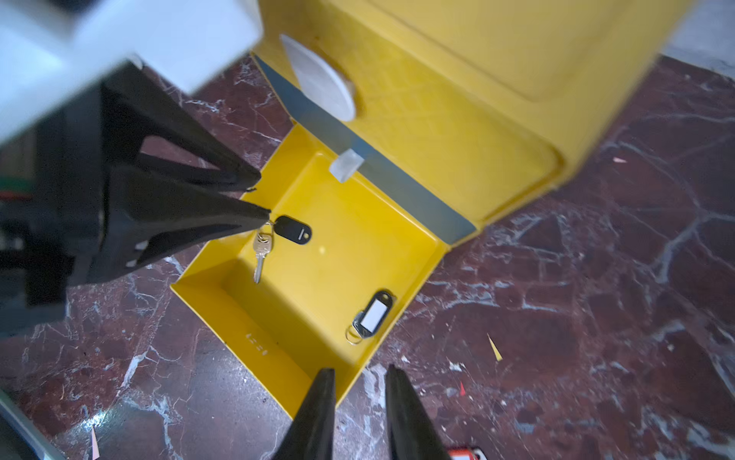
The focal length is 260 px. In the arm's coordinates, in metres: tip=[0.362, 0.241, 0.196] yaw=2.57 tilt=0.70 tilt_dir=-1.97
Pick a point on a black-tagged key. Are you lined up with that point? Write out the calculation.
Black-tagged key: pixel (294, 230)
Going straight down, the gripper lands at: (384, 325)
Error right in the picture ~ -0.103 m
Error up in the picture ~ 0.095 m
Picture right, in the arm's axes = (cos(yaw), sin(yaw)) = (cos(2.57), sin(2.57)) = (-0.841, 0.541)
Picture up, in the arm's axes = (-sin(yaw), cos(yaw)) = (-0.541, -0.841)
Move = error right * picture right + error up * picture up = -0.103 * (-0.841, 0.541) + 0.095 * (-0.541, -0.841) = (0.035, -0.136) m
New position = tip + move = (0.362, 0.241) + (0.035, -0.136) = (0.397, 0.105) m
Distance to move = sqrt(0.035**2 + (-0.136)**2) = 0.140 m
Lined up (within 0.02 m)? 0.140 >= 0.02, so no
